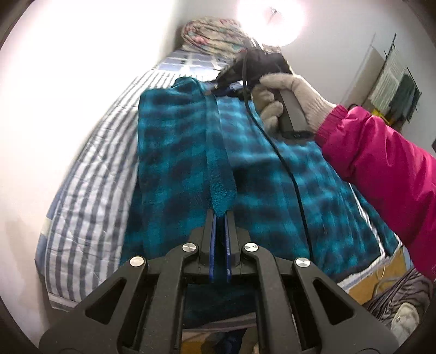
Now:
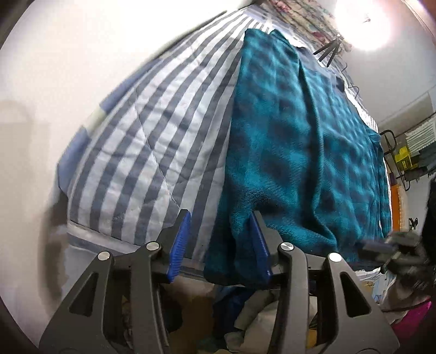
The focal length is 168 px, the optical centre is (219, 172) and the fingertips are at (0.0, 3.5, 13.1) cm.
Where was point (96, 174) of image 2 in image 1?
[53, 264]
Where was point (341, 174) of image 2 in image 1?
[270, 199]
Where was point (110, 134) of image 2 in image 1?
[53, 237]
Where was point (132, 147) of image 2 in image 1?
[66, 244]
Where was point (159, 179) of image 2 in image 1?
[85, 262]
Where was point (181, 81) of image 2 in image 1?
[87, 183]
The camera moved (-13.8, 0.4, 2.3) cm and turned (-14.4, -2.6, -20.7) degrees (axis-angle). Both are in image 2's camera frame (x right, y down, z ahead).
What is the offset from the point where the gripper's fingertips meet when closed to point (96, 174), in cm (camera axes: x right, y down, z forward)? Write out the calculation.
In image 1: (53, 264)
Lens distortion: too large to triangulate
Depth by eye ≈ 11.8 cm
Right of the camera ≈ -10.6 cm
Down from the camera ≈ 0.2 cm
Offset = (right, down, depth) - fingertips = (-10.6, 0.2, 11.8) - (0.0, 3.5, 13.1) = (-10.6, -3.3, -1.3) cm
If I closed now, would that point be between the fingertips? no
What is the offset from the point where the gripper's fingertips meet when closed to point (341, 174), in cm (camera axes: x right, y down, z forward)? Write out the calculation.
In image 1: (270, 199)
Lens distortion: too large to triangulate
Depth by eye ≈ 24.5 cm
Right of the camera ≈ 22.1 cm
Down from the camera ≈ 0.3 cm
Offset = (right, down, depth) - fingertips = (22.1, 0.3, 24.5) - (0.0, 3.5, 13.1) = (22.1, -3.2, 11.4) cm
If I closed now, would that point be between the fingertips? no
